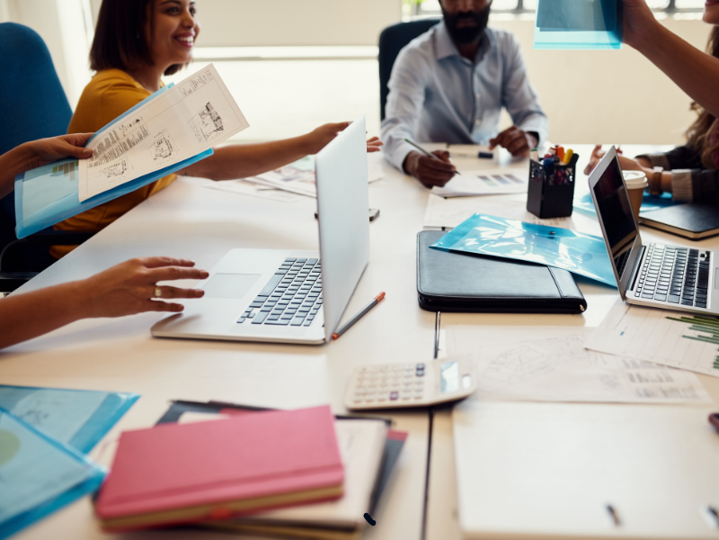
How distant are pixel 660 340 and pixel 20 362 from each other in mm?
912

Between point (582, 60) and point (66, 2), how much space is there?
3273 millimetres

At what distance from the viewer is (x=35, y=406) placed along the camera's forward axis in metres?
0.72

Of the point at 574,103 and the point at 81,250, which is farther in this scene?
the point at 574,103

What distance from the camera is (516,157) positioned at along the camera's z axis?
1880 millimetres

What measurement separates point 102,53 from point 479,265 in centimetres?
125

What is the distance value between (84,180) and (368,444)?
873 mm

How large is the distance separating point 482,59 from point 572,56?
5.72 feet

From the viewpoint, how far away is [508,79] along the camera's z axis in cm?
228

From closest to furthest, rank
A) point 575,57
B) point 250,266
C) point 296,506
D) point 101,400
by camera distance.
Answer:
point 296,506 → point 101,400 → point 250,266 → point 575,57

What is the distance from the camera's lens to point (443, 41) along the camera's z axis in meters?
2.18

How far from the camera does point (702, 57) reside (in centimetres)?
122

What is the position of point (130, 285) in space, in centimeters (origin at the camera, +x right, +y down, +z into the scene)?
(-34, 2, 86)

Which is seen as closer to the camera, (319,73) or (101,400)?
(101,400)

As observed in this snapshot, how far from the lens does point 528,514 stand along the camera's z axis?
53 centimetres

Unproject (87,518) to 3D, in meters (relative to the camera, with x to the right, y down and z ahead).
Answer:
(-0.26, 0.24, 0.56)

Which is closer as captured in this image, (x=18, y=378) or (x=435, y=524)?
(x=435, y=524)

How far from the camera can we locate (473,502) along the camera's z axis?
0.54 m

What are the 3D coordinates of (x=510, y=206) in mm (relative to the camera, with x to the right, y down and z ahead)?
(371, -156, 1430)

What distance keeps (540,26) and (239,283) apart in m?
0.87

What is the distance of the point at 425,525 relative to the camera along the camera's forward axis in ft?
1.81

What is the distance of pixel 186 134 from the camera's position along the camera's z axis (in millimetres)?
1162

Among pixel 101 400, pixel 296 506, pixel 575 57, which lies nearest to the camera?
pixel 296 506
